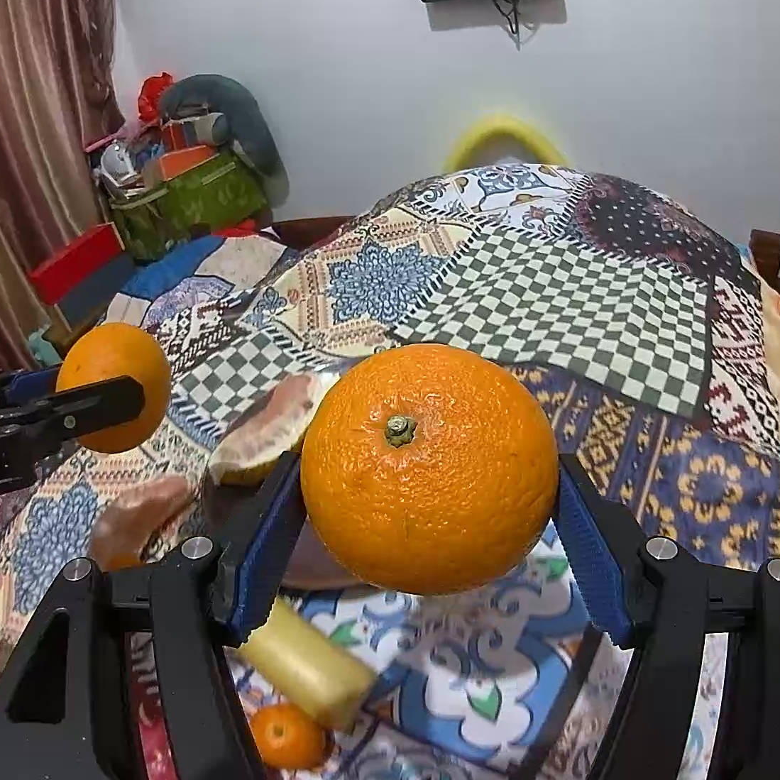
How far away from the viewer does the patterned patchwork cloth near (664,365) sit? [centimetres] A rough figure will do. 30 cm.
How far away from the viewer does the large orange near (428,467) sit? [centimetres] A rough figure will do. 9 cm.
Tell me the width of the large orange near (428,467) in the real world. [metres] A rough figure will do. 0.06 m.
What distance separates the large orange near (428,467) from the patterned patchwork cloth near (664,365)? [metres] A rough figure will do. 0.27 m.
